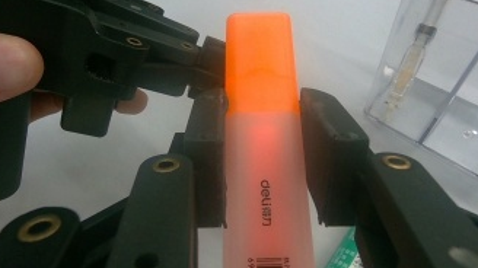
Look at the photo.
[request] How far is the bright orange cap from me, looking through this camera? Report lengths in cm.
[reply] about 10.2 cm
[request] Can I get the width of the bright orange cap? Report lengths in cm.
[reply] about 2.2 cm
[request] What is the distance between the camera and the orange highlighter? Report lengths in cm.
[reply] about 8.2 cm
